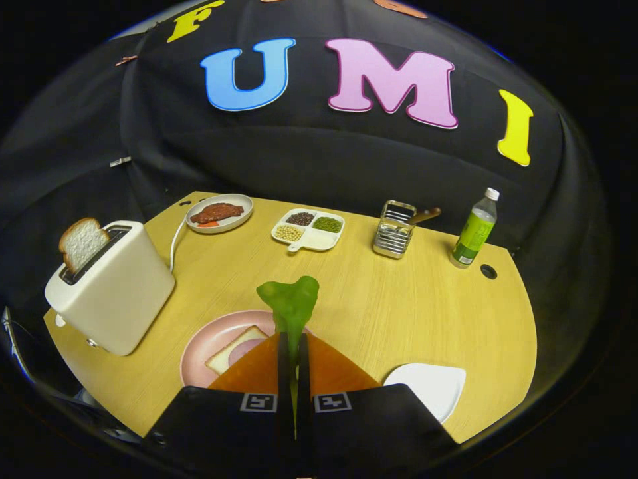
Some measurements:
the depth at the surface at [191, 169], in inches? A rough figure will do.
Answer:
Approx. 29 inches
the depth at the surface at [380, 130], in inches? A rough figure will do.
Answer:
Approx. 20 inches
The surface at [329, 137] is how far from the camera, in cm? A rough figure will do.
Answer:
Approx. 57 centimetres
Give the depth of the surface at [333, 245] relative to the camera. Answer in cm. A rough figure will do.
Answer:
Approx. 48 centimetres
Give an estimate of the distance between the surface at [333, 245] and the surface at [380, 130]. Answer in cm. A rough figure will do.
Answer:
Approx. 39 centimetres
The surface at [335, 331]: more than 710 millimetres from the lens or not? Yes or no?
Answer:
No
